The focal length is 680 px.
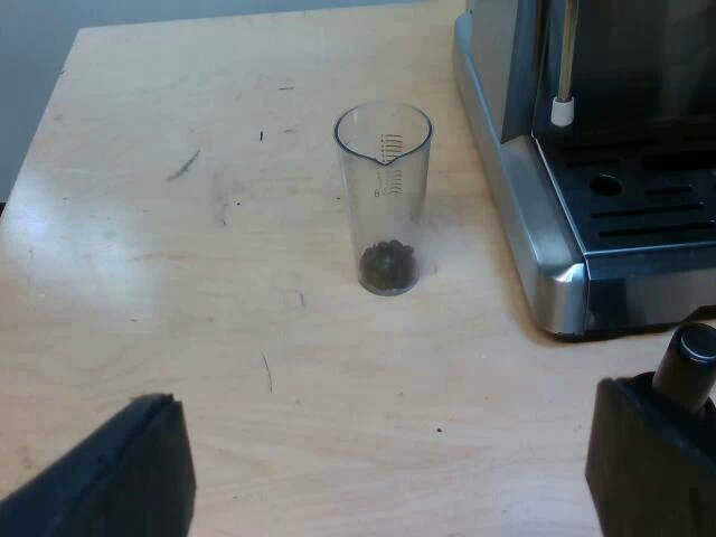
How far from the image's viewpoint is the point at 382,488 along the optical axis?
344 mm

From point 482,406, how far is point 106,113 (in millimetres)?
405

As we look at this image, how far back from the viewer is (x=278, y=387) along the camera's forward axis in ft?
1.27

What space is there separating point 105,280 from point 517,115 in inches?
11.26

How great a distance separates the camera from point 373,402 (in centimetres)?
37.7

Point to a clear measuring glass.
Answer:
(384, 196)

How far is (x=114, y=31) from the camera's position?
66.8 cm

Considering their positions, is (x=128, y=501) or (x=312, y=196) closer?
(x=128, y=501)

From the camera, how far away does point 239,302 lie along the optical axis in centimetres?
42.9

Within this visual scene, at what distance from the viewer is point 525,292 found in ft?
1.33

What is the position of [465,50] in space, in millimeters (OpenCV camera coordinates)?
(76, -181, 526)

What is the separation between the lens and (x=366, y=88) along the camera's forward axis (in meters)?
0.59

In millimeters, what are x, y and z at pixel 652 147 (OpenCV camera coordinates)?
(179, -86, 428)

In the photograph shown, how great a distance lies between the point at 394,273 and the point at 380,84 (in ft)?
0.80

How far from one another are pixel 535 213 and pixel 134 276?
0.848 feet

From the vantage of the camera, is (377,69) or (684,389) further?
(377,69)

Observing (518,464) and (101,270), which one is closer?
(518,464)

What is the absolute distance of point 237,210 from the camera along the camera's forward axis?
48.7 centimetres

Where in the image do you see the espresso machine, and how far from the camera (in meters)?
(559, 213), 0.391 meters
